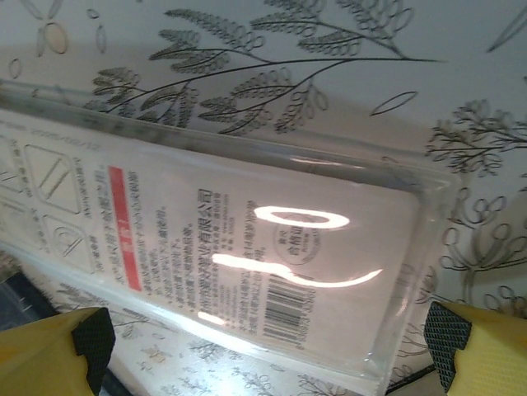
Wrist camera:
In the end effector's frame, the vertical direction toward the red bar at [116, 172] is up.
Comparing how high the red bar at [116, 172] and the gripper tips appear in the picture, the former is higher.
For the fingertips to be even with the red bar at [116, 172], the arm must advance 3 cm.
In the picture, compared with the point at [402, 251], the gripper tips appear lower.
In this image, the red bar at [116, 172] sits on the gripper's left.
